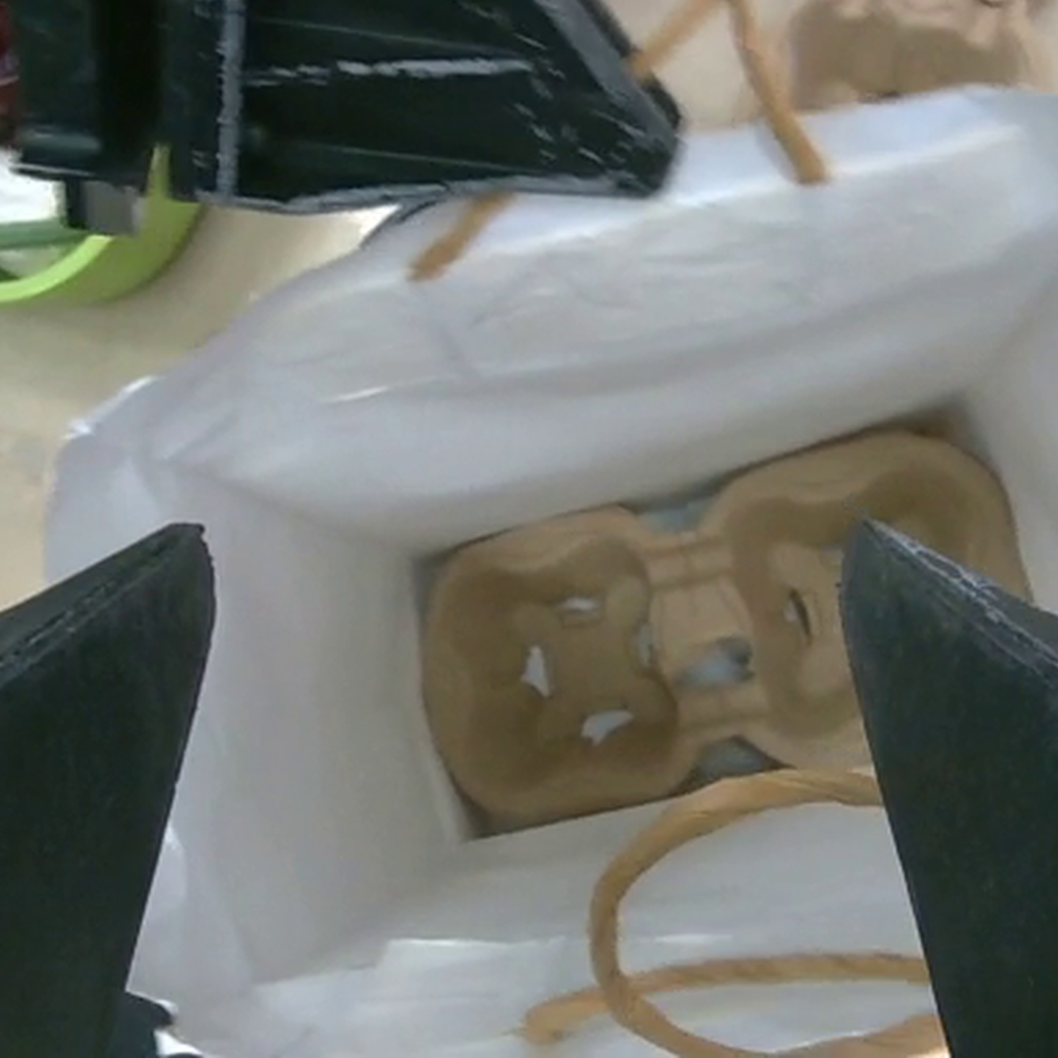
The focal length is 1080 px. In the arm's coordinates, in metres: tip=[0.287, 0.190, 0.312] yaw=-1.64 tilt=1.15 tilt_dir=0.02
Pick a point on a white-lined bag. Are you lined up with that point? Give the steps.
White-lined bag: at (733, 319)
Spot straight below the gripper: (661, 646)
Error right in the image ≈ 0.030 m
Error up in the image ≈ 0.060 m
Image right, in the arm's axes = (cos(yaw), sin(yaw)) = (cos(-1.64), sin(-1.64)) = (-0.069, -0.998)
Image up, in the arm's axes = (-sin(yaw), cos(yaw)) = (0.998, -0.069)
Move = error right * image right + error up * image up = 0.030 * (-0.069, -0.998) + 0.060 * (0.998, -0.069) = (0.058, -0.034) m
Goal = tip + move = (0.287, 0.190) + (0.058, -0.034) = (0.345, 0.156) m
Length of the move = sqrt(0.058^2 + (-0.034)^2) = 0.067 m
Lined up (within 0.02 m)? 0.067 >= 0.02, so no
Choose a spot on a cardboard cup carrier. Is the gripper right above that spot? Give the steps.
Cardboard cup carrier: at (719, 620)
Spot straight below the gripper: (661, 646)
Error right in the image ≈ 0.020 m
Error up in the image ≈ 0.008 m
Image right, in the arm's axes = (cos(yaw), sin(yaw)) = (cos(-1.64), sin(-1.64)) = (-0.069, -0.998)
Image up, in the arm's axes = (-sin(yaw), cos(yaw)) = (0.998, -0.069)
Move = error right * image right + error up * image up = 0.020 * (-0.069, -0.998) + 0.008 * (0.998, -0.069) = (0.007, -0.021) m
Goal = tip + move = (0.287, 0.190) + (0.007, -0.021) = (0.294, 0.169) m
Length of the move = sqrt(0.007^2 + (-0.021)^2) = 0.022 m
Lined up (within 0.02 m)? 0.022 >= 0.02, so no
